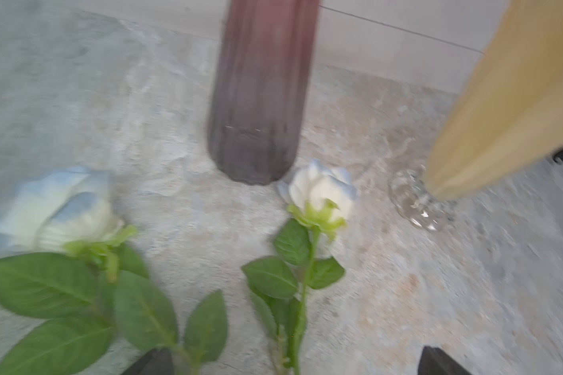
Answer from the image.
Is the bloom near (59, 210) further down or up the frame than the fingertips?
Up.
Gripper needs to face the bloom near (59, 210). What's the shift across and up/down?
15.4 cm left, 0.6 cm up.
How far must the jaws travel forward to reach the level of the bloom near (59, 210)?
~9.0 cm.
